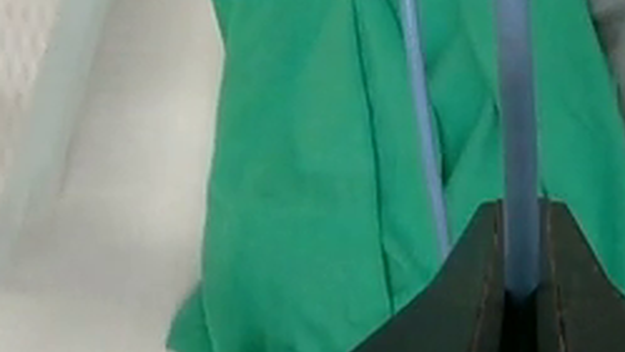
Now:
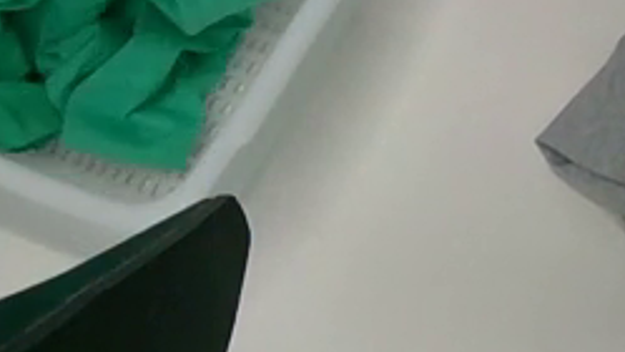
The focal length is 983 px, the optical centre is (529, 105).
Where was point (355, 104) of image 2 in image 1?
[165, 31]
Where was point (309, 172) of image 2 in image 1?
[135, 120]
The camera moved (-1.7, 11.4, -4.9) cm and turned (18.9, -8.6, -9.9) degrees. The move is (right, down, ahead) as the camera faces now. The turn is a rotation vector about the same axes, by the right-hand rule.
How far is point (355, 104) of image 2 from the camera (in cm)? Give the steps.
In image 1: (165, 31)
Lens distortion: small
Without the rotation = (165, 31) rotated by (-18.9, 8.6, 9.9) degrees = (310, 307)
Parallax in y = 307 - 104 = 203 px
Pixels from centre = 307 - 105 = 202 px
Depth = (focal length · move down - pixels from centre · move ahead) / parallax = (983 · 11.4 - 202 · (-4.9)) / 203 = (11206.2 - (-989.8)) / 203 = 12196 / 203 = 60.1 cm
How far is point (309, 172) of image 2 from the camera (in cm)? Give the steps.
In image 1: (135, 120)
Lens distortion: small
Without the rotation = (135, 120) rotated by (-18.9, 8.6, 9.9) degrees = (258, 390)
Parallax in y = 390 - 172 = 218 px
Pixels from centre = 390 - 105 = 285 px
Depth = (focal length · move down - pixels from centre · move ahead) / parallax = (983 · 11.4 - 285 · (-4.9)) / 218 = (11206.2 - (-1396.5)) / 218 = 12602.7 / 218 = 57.8 cm
